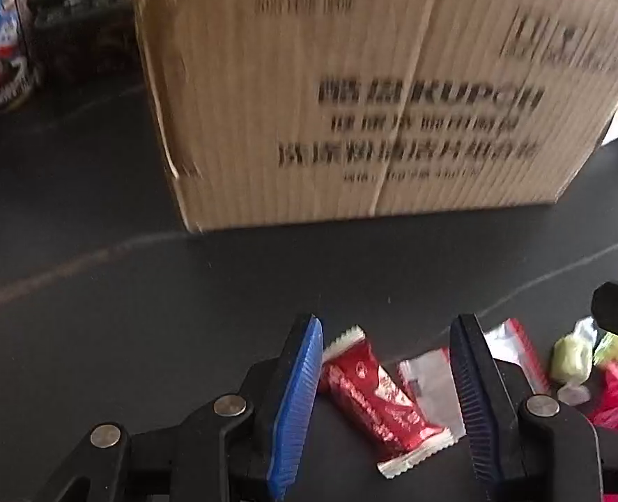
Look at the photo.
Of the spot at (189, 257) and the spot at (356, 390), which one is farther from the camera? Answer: spot at (189, 257)
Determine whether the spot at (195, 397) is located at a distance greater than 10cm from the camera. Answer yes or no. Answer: yes
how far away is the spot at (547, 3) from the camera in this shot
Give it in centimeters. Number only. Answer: 12.3
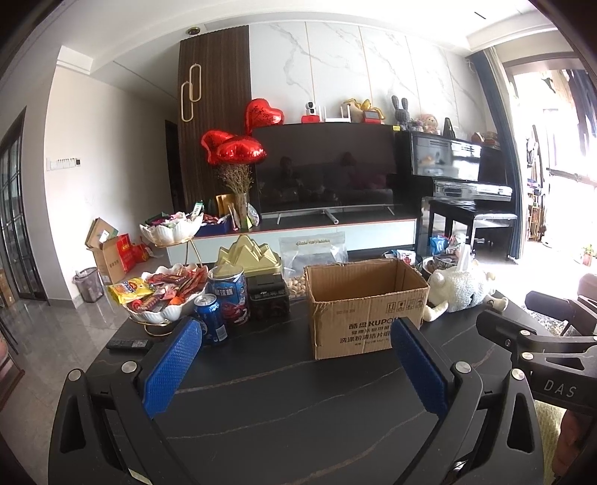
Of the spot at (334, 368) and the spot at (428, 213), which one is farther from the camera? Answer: spot at (428, 213)
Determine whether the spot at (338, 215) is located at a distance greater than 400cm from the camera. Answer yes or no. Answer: no
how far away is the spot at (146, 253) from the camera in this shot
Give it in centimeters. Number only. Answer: 239.4
